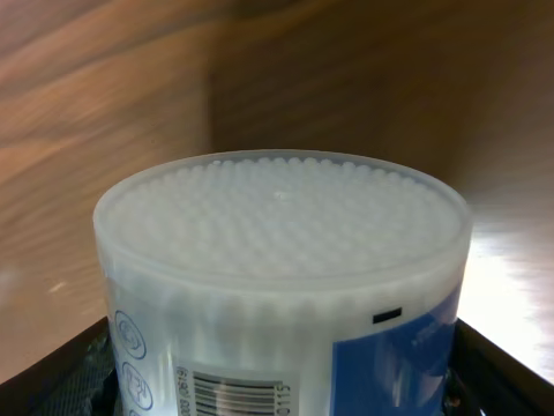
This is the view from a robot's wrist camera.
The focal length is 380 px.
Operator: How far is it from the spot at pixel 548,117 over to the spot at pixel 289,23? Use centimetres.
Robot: 7.2 cm
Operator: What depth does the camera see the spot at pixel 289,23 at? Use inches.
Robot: 4.1 in
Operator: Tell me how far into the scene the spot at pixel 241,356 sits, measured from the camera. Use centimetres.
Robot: 5.6 cm
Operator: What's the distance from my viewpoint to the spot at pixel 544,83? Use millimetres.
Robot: 92 mm
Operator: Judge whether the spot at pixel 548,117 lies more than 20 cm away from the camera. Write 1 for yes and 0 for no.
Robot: 0
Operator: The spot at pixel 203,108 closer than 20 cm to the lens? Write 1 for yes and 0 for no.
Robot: 1
